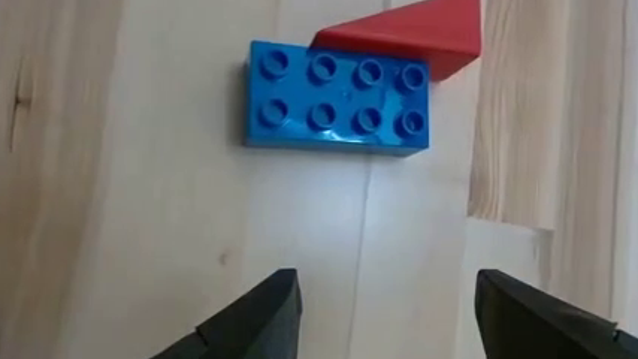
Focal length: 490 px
Question: When handing tools across in bottom-to-top image order, which of the red block near 429,30 or the blue block near 336,100 passes over last?
Answer: The red block

Question: If the robot shifts sideways to the camera's left, does it go away from or toward the red block near 429,30?
Answer: Away from

Question: Which way should the red block near 429,30 slide to reach the nearer side edge of the photo, left or right?
Answer: Right

